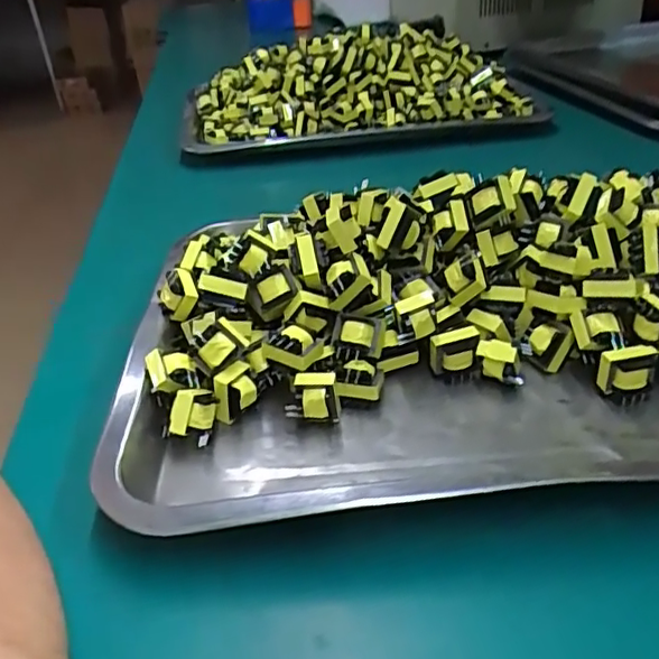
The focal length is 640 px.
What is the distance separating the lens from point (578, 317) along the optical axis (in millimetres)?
322

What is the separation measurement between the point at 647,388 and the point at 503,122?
427mm

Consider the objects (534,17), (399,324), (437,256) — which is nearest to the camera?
(399,324)

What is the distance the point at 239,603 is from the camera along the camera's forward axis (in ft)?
0.769

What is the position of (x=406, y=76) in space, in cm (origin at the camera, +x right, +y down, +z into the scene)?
(8.3, -27.3, 69.6)

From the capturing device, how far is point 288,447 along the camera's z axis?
297mm

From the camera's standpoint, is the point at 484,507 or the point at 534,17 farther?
the point at 534,17

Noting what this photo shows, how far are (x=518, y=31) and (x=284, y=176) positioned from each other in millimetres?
585

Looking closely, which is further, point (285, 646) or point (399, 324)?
point (399, 324)

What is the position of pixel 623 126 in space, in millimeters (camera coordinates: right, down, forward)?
(305, -211, 669)

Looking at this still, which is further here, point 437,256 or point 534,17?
point 534,17

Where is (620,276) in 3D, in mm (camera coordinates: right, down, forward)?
(141, -26, 311)

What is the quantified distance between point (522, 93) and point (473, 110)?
77 millimetres

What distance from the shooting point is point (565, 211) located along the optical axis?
35.3 cm

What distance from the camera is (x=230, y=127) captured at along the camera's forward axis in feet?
2.246

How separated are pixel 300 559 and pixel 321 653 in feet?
0.115

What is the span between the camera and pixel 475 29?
0.961 metres

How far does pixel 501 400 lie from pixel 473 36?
80.7cm

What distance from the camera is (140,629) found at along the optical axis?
0.234 metres

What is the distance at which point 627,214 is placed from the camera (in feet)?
1.103

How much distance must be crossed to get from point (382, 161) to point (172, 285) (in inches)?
14.63

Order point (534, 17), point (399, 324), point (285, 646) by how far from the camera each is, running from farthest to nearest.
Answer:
point (534, 17) > point (399, 324) > point (285, 646)

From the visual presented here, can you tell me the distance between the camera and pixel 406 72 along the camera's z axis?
697 mm
